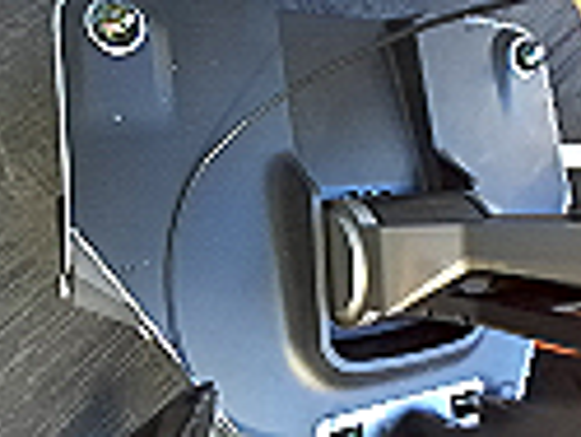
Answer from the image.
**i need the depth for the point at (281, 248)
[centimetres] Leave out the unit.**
45

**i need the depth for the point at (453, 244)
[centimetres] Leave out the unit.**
35

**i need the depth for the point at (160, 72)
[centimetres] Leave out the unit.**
43

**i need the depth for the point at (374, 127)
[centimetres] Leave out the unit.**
55

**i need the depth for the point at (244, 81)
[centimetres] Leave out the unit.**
46

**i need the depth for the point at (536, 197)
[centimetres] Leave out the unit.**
61

